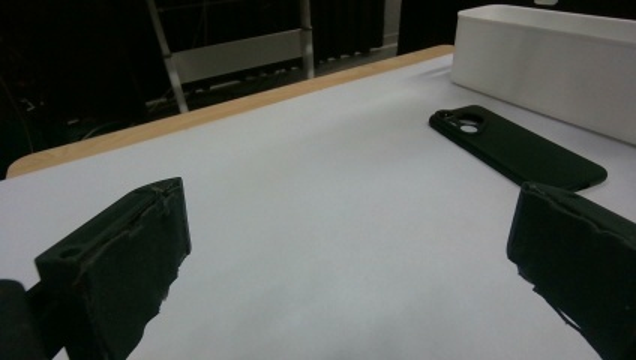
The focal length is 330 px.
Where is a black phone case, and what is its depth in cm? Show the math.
Position in the image: (518, 153)
Edge pixels: (435, 113), (584, 187)
Span in the image = sqrt((584 - 435)^2 + (187 - 113)^2) = 166 px
True span ≈ 16.0 cm
Depth = focal length * true span / span in the image = 330 * 16.0 / 166 = 31.8 cm
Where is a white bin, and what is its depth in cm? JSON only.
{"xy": [548, 60], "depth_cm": 36.0}
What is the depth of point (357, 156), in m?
0.338
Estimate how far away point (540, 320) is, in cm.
19.1
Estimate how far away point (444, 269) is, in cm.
22.3
